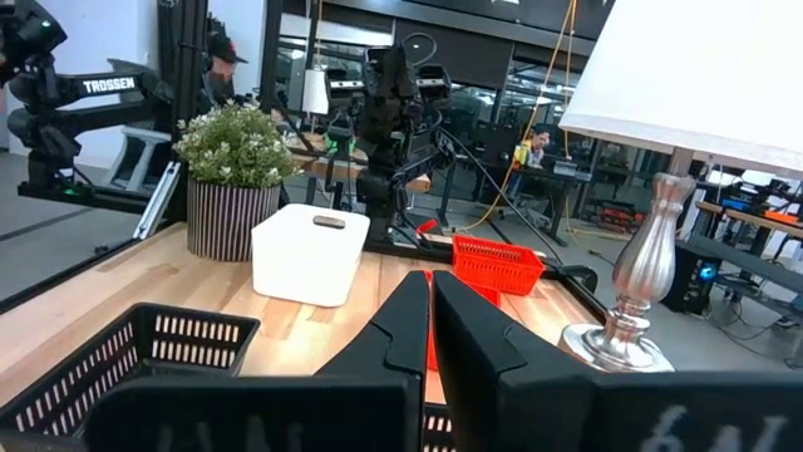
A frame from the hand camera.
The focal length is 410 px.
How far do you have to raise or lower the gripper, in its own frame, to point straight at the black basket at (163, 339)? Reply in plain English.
Move 17.1 cm down.
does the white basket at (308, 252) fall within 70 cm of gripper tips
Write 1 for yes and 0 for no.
1
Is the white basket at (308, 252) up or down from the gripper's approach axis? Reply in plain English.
You'd move down.
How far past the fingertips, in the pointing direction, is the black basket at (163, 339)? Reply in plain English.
The black basket at (163, 339): 21.2 cm.
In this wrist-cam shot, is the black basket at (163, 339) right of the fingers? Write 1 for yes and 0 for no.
0
